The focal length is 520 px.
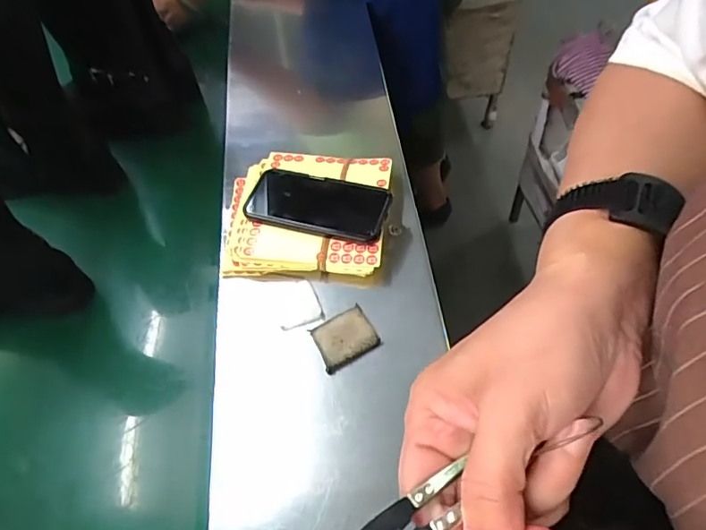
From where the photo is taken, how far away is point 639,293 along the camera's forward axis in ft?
0.71

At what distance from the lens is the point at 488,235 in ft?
5.25

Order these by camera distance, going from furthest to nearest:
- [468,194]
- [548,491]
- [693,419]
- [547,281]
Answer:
1. [468,194]
2. [547,281]
3. [548,491]
4. [693,419]

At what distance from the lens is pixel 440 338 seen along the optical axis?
0.54m

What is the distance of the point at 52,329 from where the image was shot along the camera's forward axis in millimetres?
590

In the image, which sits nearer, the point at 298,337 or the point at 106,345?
the point at 298,337

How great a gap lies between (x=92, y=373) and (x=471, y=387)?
567mm

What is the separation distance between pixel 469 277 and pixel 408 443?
1406 mm

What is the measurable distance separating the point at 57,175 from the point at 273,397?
1.426ft

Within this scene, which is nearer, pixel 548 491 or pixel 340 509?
pixel 548 491

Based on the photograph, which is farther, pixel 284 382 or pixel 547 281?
pixel 284 382

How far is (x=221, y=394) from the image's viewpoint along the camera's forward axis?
1.688ft

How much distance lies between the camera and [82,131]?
0.66 meters

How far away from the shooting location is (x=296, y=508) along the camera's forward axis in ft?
1.50

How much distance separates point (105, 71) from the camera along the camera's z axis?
2.171ft

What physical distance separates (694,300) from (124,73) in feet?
2.27

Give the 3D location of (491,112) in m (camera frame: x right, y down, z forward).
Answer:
(0.492, -0.541, 1.839)

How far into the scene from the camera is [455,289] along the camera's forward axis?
60.94 inches

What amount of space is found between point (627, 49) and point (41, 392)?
0.63 metres

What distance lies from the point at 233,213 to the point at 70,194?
0.812ft

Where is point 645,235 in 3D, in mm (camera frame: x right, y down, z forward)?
(128, -13, 227)

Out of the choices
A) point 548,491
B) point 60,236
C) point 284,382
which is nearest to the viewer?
point 548,491

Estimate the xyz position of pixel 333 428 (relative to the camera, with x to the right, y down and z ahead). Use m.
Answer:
(-0.019, 0.155, 0.491)
